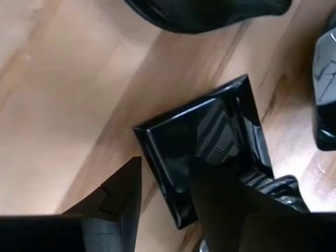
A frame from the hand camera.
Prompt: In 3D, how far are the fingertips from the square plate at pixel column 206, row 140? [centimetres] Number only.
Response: 2.3

